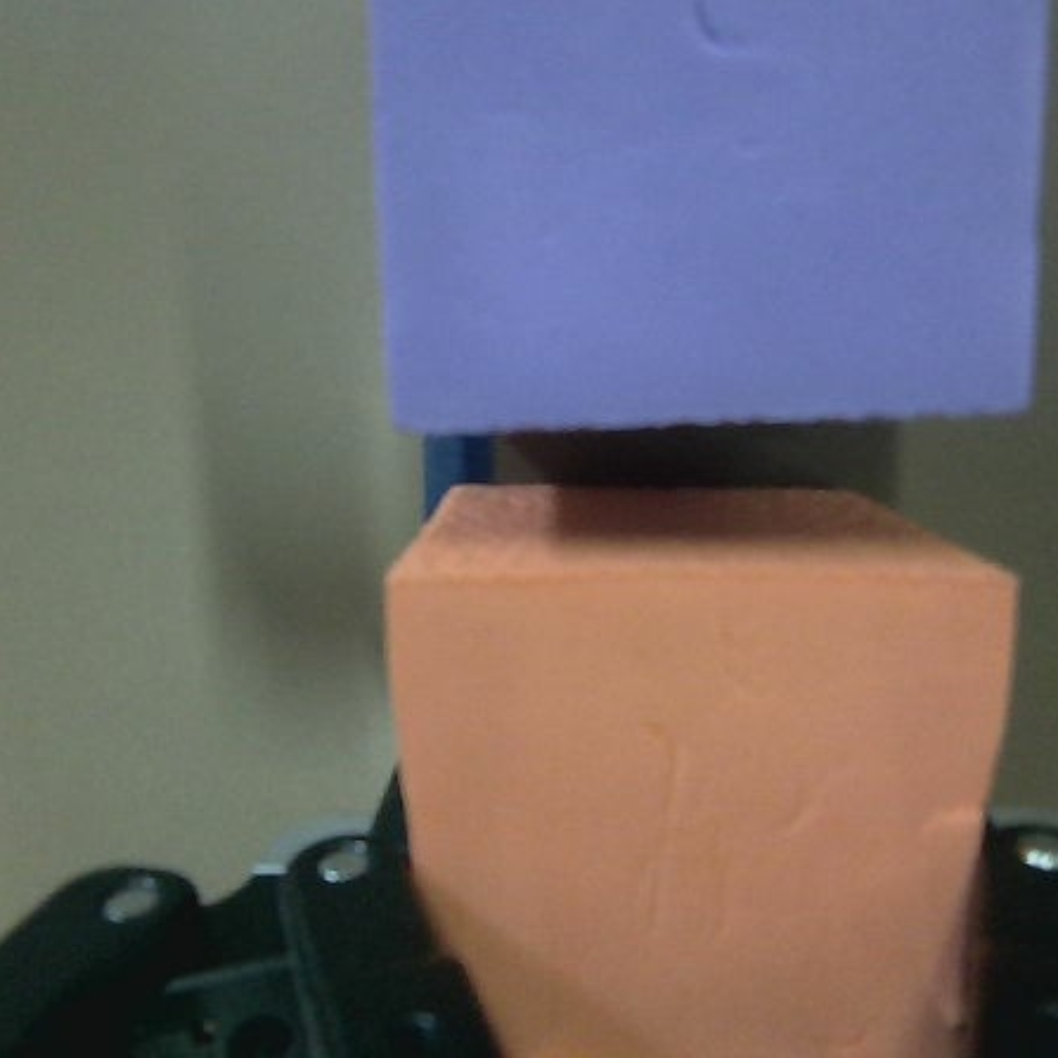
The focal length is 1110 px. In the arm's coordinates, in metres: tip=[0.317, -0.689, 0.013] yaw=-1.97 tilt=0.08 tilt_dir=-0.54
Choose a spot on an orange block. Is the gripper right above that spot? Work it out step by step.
Orange block: at (701, 715)
Going straight down, the gripper lands at: (662, 755)
Gap right in the picture ≈ 0.001 m
Gap up in the picture ≈ 0.023 m
Picture right, in the arm's axes = (cos(yaw), sin(yaw)) = (cos(-1.97), sin(-1.97)) = (-0.389, -0.921)
Picture up, in the arm's axes = (-sin(yaw), cos(yaw)) = (0.921, -0.389)
Move = gap right · picture right + gap up · picture up = 0.001 · (-0.389, -0.921) + 0.023 · (0.921, -0.389) = (0.021, -0.010) m
New position = tip + move = (0.317, -0.689) + (0.021, -0.010) = (0.338, -0.699) m
Length of the move = √(0.021² + (-0.010)²) = 0.023 m
Lined up (within 0.02 m)? 0.023 ≥ 0.02, so no
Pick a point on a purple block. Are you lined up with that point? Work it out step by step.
Purple block: at (713, 169)
Going straight down, the gripper lands at: (662, 755)
Gap right in the picture ≈ 0.001 m
Gap up in the picture ≈ 0.074 m
Picture right, in the arm's axes = (cos(yaw), sin(yaw)) = (cos(-1.97), sin(-1.97)) = (-0.389, -0.921)
Picture up, in the arm's axes = (-sin(yaw), cos(yaw)) = (0.921, -0.389)
Move = gap right · picture right + gap up · picture up = 0.001 · (-0.389, -0.921) + 0.074 · (0.921, -0.389) = (0.068, -0.030) m
New position = tip + move = (0.317, -0.689) + (0.068, -0.030) = (0.385, -0.719) m
Length of the move = √(0.068² + (-0.030)²) = 0.074 m
Lined up (within 0.02 m)? 0.074 ≥ 0.02, so no
